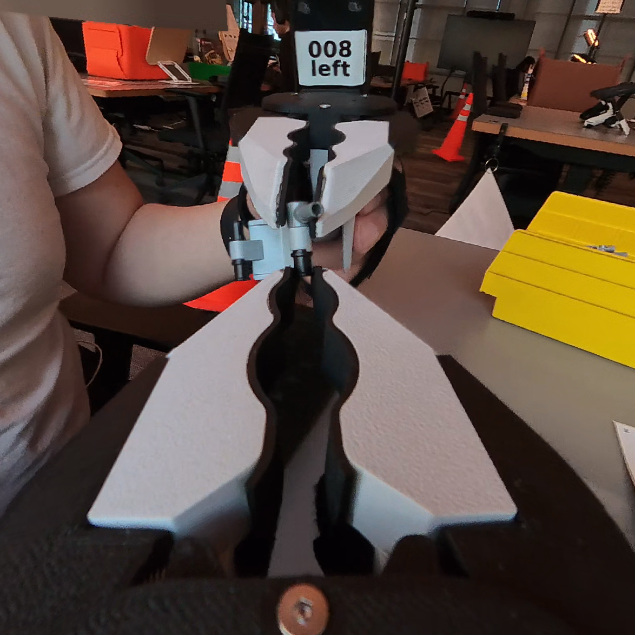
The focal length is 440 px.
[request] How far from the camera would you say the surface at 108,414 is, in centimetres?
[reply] 8.1 cm
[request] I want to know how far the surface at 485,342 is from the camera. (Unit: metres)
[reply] 0.426 m
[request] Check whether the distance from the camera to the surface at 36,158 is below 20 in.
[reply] Yes
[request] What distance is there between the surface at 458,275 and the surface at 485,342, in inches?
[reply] 6.0 in
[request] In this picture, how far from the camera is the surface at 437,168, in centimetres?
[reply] 457.3 cm
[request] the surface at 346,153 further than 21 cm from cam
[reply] No
